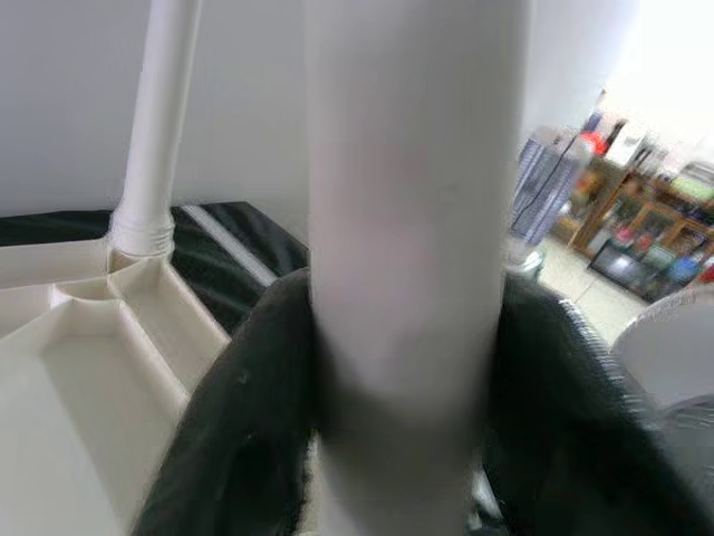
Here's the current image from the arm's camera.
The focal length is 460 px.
Input: Which is farther out, point 146,318 or point 433,510?
Output: point 146,318
Input: I want to know how far point 412,511 is from point 417,188. Measure in centimeters. No need to be exact. Spell it out.
Output: five centimetres
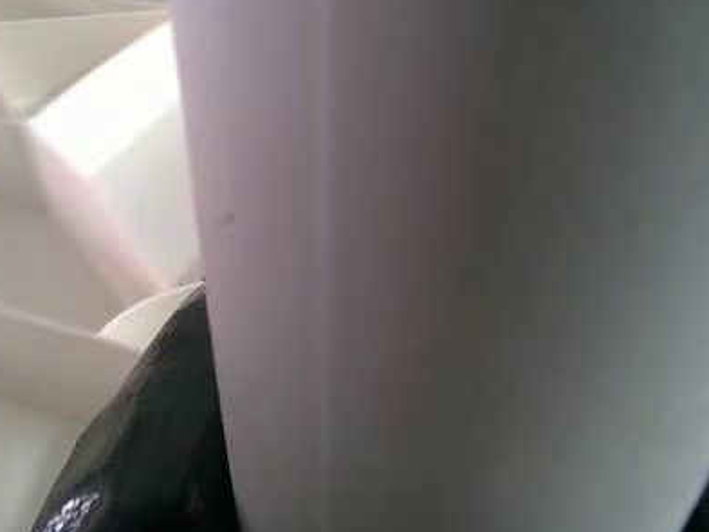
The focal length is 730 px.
Input: Which is farther out, point 4,523 or point 655,229?
Output: point 4,523
Input: I want to know how far point 94,186 is from point 543,242. Measure in centimeters. No need to be exact. Spell it out.
Output: twenty centimetres
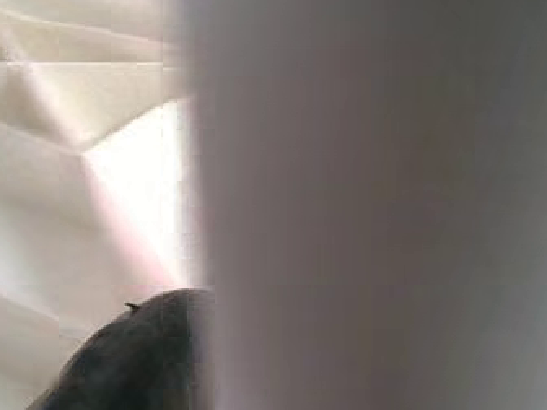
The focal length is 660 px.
Input: Which is farther out, point 161,402 or point 521,274?
Output: point 161,402
Input: I want to know how far point 391,160 is from point 321,62. Measure in centimeters. No need to be exact. Spell it out.
Output: one centimetre
